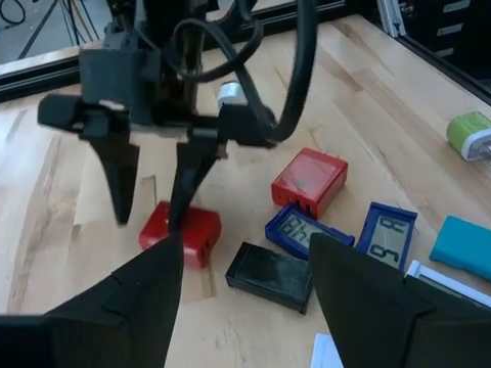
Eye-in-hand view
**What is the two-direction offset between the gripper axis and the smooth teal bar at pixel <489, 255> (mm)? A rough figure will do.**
right 174 and down 64

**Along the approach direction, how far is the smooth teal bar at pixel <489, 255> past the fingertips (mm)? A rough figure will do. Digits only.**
99

